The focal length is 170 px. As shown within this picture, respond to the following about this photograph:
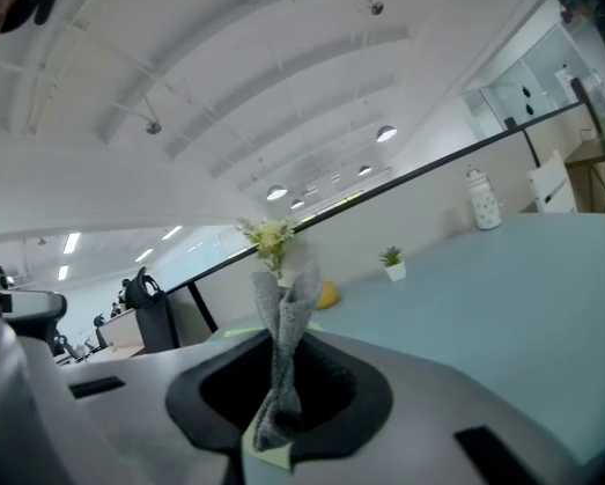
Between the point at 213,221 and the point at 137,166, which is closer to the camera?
the point at 137,166

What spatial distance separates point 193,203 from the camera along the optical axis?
10.675 feet

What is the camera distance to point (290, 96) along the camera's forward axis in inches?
114.06

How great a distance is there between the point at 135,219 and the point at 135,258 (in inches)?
147.36

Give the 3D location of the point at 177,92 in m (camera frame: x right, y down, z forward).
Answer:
(-1.673, -2.094, 1.582)

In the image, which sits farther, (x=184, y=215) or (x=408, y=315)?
(x=184, y=215)

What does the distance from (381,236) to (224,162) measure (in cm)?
437.5

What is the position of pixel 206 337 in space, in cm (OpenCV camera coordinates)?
(-46.4, 47.3, 72.3)

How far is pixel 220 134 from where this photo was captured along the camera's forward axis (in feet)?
9.72

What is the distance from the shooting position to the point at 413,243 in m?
0.55

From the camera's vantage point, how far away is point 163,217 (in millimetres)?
2453

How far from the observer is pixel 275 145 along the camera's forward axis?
13.332 feet

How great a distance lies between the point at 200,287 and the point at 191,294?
0.07m

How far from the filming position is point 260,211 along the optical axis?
6.33 m

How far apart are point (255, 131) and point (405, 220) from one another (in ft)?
13.13

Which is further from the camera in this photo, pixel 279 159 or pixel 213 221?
pixel 279 159

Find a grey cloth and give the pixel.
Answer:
(283,328)

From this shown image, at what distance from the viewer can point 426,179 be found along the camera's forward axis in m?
0.52
